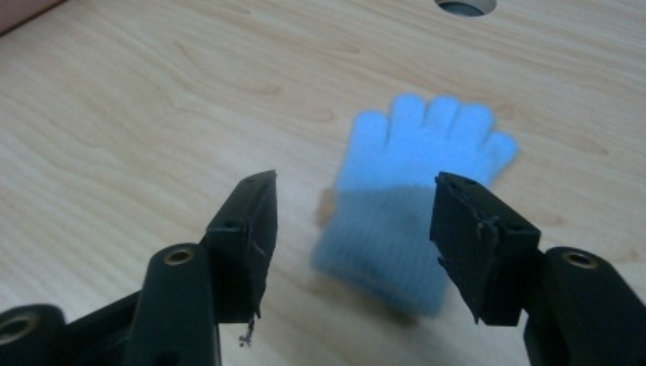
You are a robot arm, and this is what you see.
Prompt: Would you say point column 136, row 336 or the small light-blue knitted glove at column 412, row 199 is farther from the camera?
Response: The small light-blue knitted glove at column 412, row 199 is farther.

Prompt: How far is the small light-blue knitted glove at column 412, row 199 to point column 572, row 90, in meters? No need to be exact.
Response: 0.15 meters or so.

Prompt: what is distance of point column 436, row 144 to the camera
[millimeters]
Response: Its depth is about 176 millimeters.

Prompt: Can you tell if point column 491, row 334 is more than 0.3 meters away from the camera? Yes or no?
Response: No.

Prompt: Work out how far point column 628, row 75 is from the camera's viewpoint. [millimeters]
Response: 215 millimeters.

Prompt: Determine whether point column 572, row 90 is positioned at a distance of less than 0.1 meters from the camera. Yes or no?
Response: No.

